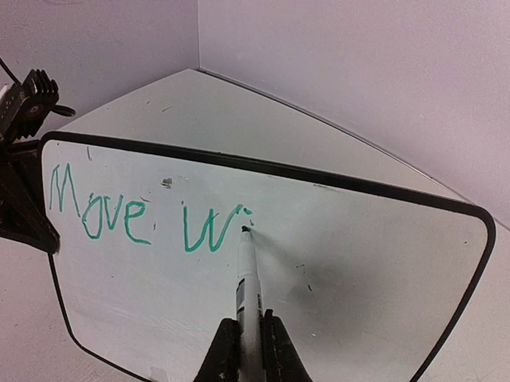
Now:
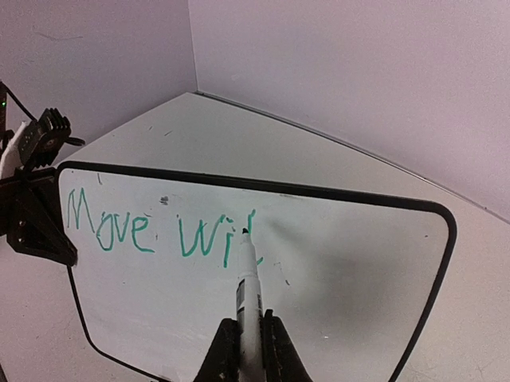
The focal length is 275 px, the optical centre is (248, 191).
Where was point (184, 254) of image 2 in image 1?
[187, 248]
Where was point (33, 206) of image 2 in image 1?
[11, 182]
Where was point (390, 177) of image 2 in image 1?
[396, 172]
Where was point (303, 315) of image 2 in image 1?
[322, 325]
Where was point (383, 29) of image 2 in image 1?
[403, 19]
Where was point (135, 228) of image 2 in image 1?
[128, 215]
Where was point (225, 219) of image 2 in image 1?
[243, 209]
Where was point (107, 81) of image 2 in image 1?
[104, 52]
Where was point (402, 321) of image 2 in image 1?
[425, 333]
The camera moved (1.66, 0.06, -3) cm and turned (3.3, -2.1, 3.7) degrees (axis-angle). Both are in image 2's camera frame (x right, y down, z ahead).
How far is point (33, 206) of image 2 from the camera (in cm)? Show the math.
Same point in image 1: (11, 182)
Lens distortion: too large to triangulate
Estimated depth ≈ 19.2 cm
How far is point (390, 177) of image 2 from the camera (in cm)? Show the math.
Same point in image 1: (396, 172)
Lens distortion: too large to triangulate
Estimated depth ≈ 46.3 cm
